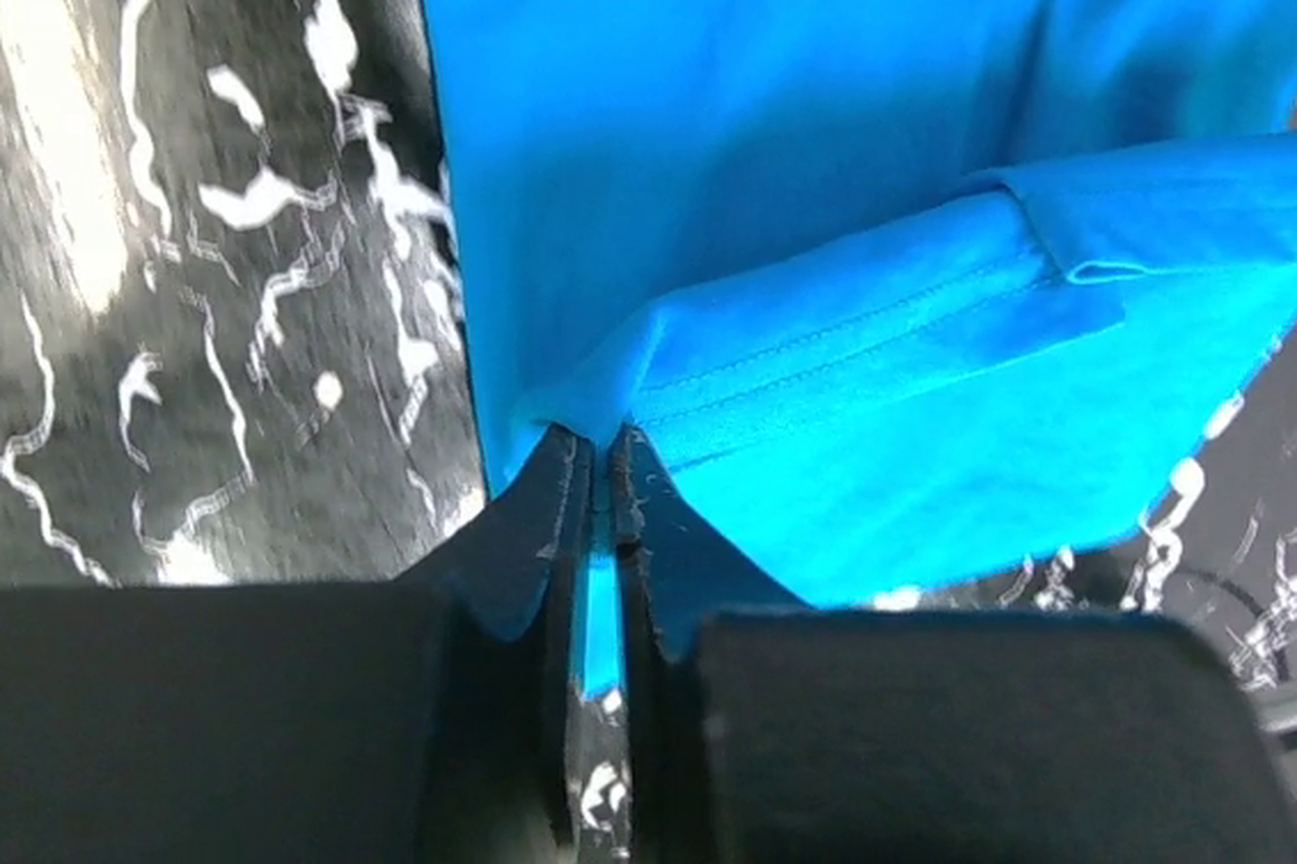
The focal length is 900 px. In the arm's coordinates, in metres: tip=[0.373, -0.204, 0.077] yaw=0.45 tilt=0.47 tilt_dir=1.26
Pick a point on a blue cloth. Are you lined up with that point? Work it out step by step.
Blue cloth: pixel (858, 85)
Spot straight below the gripper: (518, 284)
Gap right in the image: about 0.077 m
Gap up in the image: about 0.040 m
Image right, in the arm's axes = (cos(yaw), sin(yaw)) = (cos(0.45), sin(0.45)) = (0.900, 0.435)
Image up, in the arm's axes = (-sin(yaw), cos(yaw)) = (-0.435, 0.900)
Move = gap right * image right + gap up * image up = 0.077 * (0.900, 0.435) + 0.040 * (-0.435, 0.900) = (0.052, 0.069) m
Goal = tip + move = (0.373, -0.204) + (0.052, 0.069) = (0.425, -0.135) m
Distance to move = sqrt(0.052^2 + 0.069^2) = 0.086 m
Lined up (within 0.02 m)? 0.086 >= 0.02, so no
